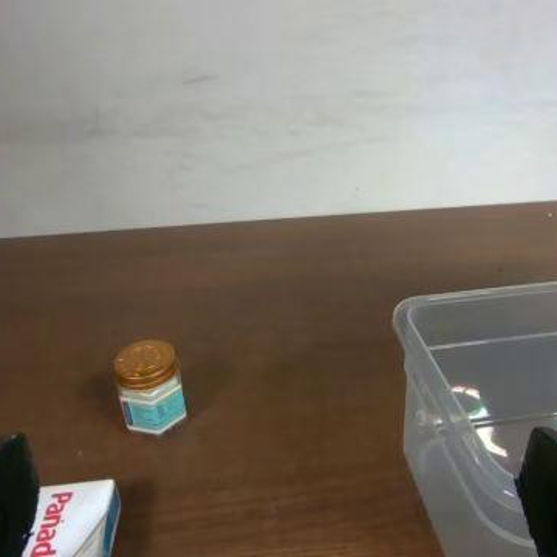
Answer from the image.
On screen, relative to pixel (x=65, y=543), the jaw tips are higher.
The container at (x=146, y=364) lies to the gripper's left.
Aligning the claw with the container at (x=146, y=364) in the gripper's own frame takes 8.4 centimeters to the left and 11.0 centimeters down.
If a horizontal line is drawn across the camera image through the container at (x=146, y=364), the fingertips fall below it.
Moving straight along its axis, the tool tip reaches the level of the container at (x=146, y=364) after 18.3 centimeters.
